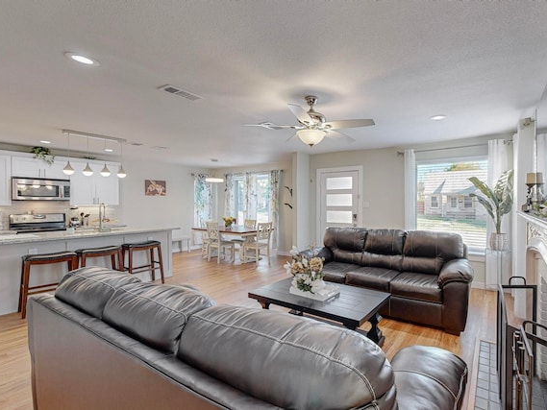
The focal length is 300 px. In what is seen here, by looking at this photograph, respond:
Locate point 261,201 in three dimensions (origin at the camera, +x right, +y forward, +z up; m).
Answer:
(-0.32, 8.18, 0.11)

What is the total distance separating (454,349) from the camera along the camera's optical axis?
277cm

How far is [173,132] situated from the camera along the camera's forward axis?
4481mm

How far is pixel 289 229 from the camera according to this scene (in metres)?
7.47

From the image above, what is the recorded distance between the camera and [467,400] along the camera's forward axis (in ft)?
6.77

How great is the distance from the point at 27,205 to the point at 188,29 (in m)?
5.80

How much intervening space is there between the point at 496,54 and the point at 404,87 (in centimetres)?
74

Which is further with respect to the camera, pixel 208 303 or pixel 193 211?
pixel 193 211

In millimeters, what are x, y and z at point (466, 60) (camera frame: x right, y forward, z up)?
(1462, 2208, 1097)

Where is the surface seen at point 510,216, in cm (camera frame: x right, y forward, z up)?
(356, 437, -17)

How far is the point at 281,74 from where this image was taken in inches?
97.0

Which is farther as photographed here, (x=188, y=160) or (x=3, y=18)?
(x=188, y=160)

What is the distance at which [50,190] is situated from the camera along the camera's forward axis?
575 cm

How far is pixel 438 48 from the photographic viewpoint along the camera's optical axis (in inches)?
80.4

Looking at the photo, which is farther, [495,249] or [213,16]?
[495,249]

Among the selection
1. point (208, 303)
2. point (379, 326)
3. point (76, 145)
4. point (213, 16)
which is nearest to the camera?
point (208, 303)

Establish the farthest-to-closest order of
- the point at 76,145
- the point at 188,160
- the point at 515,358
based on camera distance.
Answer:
the point at 188,160
the point at 76,145
the point at 515,358

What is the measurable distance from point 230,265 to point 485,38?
221 inches

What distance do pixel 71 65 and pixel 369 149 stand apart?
4963mm

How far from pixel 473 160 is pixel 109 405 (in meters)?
5.61

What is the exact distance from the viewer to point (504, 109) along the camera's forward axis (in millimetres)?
3341

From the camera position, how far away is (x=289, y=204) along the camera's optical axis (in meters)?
7.46

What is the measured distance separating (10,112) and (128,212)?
3.98m
